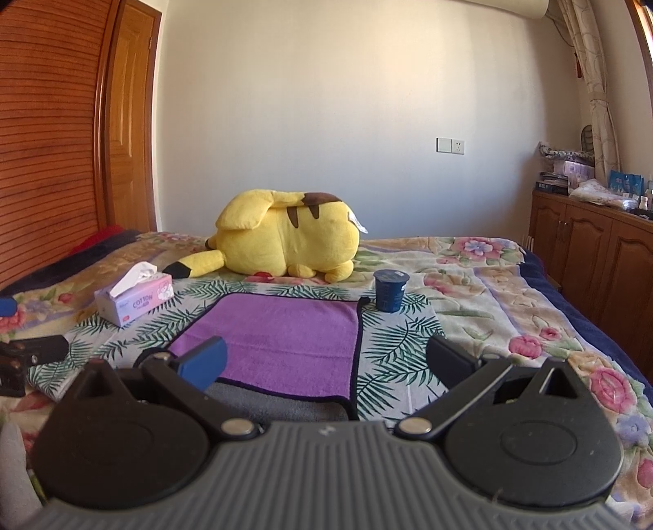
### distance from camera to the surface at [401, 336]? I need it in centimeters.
48.2 cm, roughly.

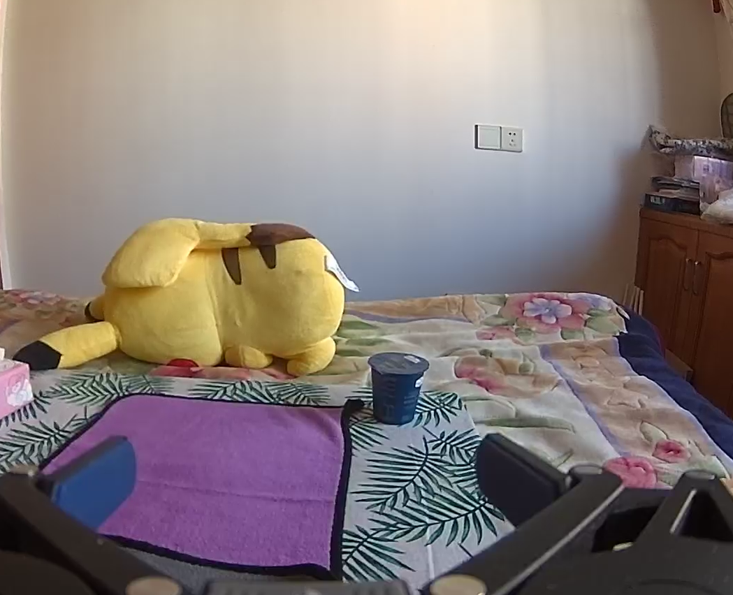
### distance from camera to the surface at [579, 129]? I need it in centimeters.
169.5 cm, roughly.

